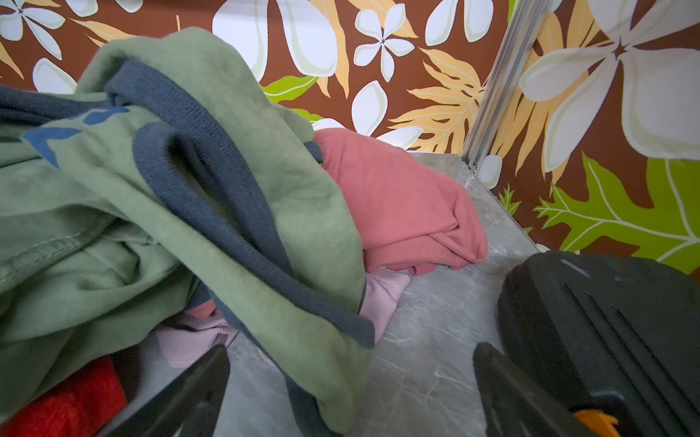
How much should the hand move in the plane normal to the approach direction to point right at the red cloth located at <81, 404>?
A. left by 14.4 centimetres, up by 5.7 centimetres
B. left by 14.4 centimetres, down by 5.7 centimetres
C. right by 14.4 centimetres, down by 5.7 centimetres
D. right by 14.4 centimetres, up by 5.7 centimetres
B
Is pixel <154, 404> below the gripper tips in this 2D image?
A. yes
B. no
A
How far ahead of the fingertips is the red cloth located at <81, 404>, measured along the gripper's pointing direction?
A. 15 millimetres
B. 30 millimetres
A
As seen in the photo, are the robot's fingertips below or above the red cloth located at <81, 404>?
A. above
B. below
A
